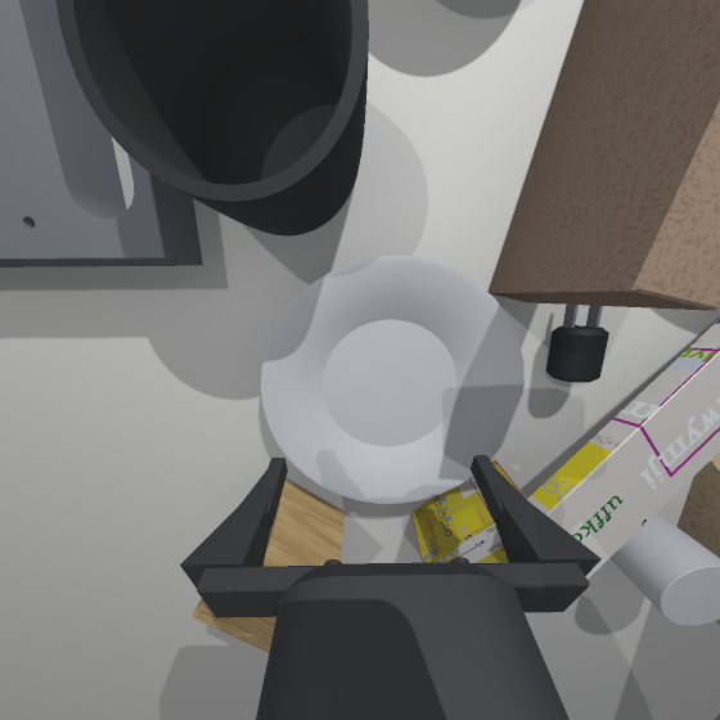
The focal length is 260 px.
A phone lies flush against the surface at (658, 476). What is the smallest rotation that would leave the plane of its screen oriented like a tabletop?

~12 degrees

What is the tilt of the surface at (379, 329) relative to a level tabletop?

~0 degrees

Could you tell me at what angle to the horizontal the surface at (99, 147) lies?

~90 degrees

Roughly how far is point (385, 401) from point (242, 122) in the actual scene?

~16.0 centimeters

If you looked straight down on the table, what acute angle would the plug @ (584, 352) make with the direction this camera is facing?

~3 degrees

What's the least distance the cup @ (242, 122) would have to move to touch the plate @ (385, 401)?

~2.3 centimeters

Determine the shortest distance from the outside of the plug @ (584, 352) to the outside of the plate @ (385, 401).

~1.9 centimeters

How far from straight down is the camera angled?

~14 degrees

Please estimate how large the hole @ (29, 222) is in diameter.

~0.5 centimeters

